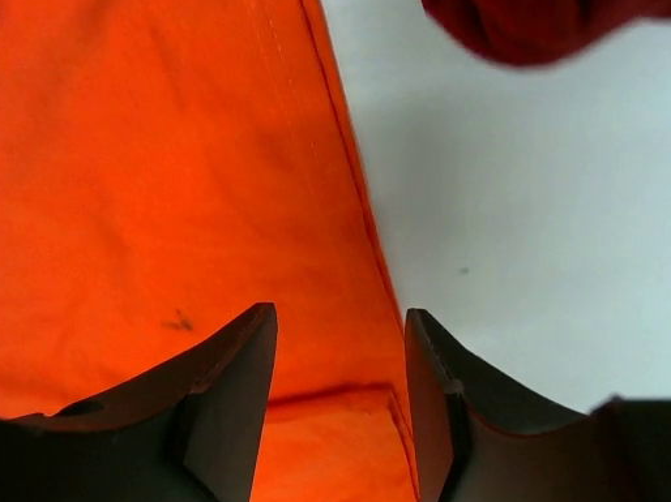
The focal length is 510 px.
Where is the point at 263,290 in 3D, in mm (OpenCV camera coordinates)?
(-32, 17, 229)

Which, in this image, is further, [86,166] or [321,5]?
[86,166]

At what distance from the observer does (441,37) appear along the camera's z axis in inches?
6.81

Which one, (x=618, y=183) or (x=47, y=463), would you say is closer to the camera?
(x=47, y=463)

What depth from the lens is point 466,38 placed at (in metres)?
0.104

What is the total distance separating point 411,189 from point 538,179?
0.165 feet

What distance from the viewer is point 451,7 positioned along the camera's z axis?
100mm

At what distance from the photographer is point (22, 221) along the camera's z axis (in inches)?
8.43

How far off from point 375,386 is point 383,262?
75 millimetres

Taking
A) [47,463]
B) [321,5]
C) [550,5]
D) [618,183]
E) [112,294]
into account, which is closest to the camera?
[47,463]

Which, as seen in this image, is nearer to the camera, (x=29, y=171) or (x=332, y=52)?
(x=332, y=52)

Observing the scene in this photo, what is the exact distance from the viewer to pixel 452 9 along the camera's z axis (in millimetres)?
100

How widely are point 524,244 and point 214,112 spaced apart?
13.5 cm

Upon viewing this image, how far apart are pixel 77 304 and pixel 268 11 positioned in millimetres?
155

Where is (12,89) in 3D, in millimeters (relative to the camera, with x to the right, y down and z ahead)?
(-114, -57, 186)

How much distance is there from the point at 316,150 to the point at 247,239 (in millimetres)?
49

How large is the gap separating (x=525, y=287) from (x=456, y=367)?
14.3 centimetres

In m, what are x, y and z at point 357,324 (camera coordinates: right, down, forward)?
(0.010, 0.034, 0.238)

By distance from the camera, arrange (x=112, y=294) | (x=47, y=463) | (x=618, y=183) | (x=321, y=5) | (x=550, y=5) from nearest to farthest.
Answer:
(x=47, y=463) < (x=550, y=5) < (x=321, y=5) < (x=618, y=183) < (x=112, y=294)

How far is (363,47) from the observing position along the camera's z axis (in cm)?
17.6

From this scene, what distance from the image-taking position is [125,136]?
0.194 metres

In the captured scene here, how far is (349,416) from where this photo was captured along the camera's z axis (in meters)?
0.268

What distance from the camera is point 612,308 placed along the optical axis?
230 mm
